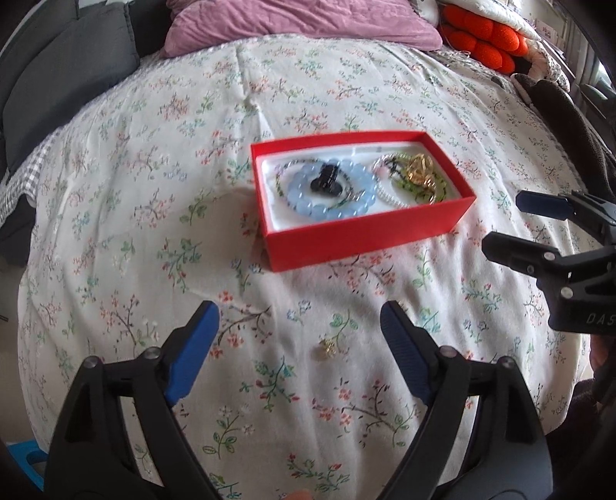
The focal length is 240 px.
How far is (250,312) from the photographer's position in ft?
0.55

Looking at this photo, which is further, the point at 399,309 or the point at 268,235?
the point at 268,235

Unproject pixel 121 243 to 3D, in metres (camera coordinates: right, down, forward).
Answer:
(-0.186, 0.002, 0.199)

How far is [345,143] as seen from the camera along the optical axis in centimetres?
20.0

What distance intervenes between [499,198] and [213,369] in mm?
366

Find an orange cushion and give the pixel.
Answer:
[484, 47]

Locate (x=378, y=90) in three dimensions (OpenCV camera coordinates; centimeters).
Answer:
(13.3, -24.9, 31.7)

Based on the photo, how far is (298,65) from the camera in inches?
12.25

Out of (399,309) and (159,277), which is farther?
(159,277)

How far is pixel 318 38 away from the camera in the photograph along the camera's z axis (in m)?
0.44

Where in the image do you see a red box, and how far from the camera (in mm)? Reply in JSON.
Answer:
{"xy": [370, 239], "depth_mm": 174}

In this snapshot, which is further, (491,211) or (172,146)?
(172,146)

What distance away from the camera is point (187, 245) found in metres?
0.19

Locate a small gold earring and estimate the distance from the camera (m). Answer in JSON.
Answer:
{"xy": [328, 349], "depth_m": 0.160}

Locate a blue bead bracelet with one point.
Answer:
(331,210)

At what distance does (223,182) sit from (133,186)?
12.5 cm

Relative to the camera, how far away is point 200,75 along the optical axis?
1.001 feet

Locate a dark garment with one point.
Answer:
(570, 115)

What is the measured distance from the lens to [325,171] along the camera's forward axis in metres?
0.17

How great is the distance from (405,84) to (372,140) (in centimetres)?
26.2

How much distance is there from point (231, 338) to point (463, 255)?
0.22 m

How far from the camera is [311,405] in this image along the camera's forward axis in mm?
138
